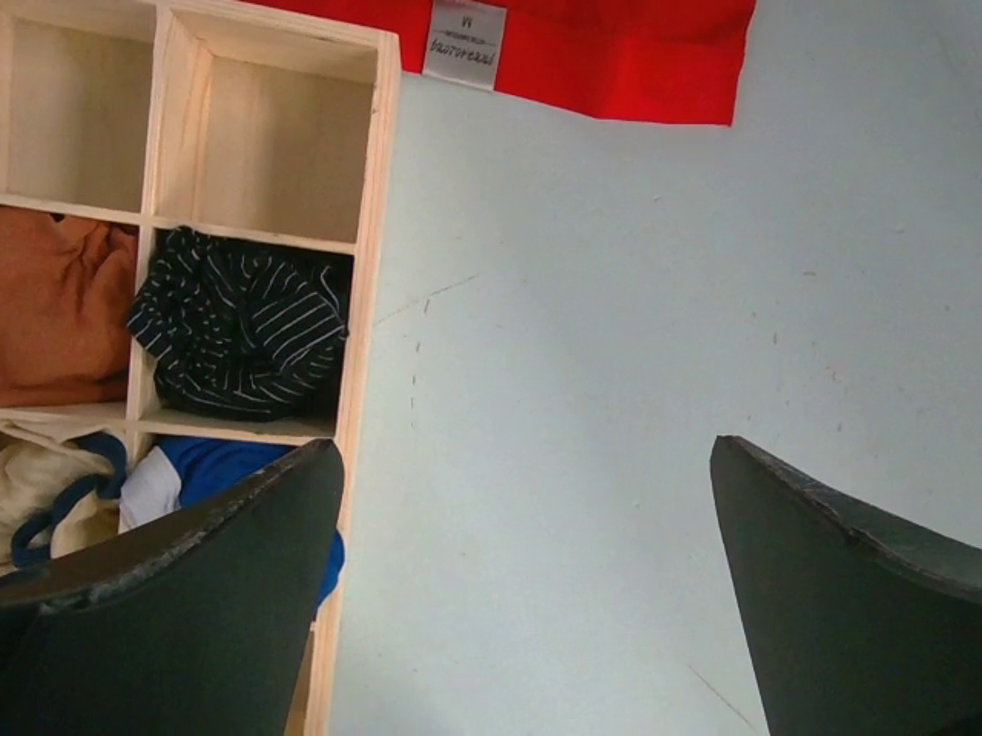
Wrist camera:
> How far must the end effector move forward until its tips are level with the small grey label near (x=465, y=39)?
215 mm
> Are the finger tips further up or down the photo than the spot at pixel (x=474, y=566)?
Up
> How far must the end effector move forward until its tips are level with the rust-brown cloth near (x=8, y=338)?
77 mm
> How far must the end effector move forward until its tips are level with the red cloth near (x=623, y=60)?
202 mm
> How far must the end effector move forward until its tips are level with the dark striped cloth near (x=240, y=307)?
84 mm
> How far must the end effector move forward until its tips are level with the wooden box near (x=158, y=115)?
135 mm
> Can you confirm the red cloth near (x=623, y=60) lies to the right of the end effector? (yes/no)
Yes
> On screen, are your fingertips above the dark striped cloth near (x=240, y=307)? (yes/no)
No
